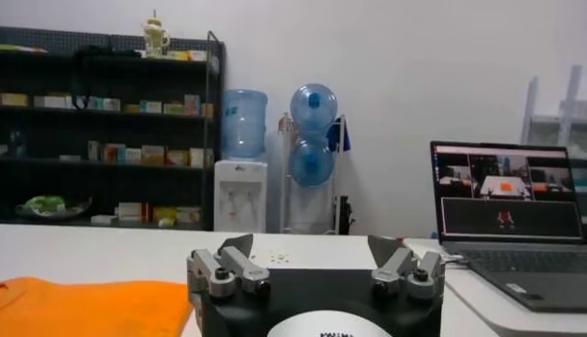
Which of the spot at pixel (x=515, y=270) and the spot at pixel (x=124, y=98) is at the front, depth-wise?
The spot at pixel (x=515, y=270)
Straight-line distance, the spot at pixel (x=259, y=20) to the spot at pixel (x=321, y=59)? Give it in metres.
0.48 m
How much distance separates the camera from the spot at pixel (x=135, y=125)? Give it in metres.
2.01 m
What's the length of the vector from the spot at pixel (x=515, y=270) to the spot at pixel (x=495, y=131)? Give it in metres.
1.95 m
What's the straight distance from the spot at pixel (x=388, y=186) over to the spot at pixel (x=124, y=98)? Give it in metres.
1.89 m
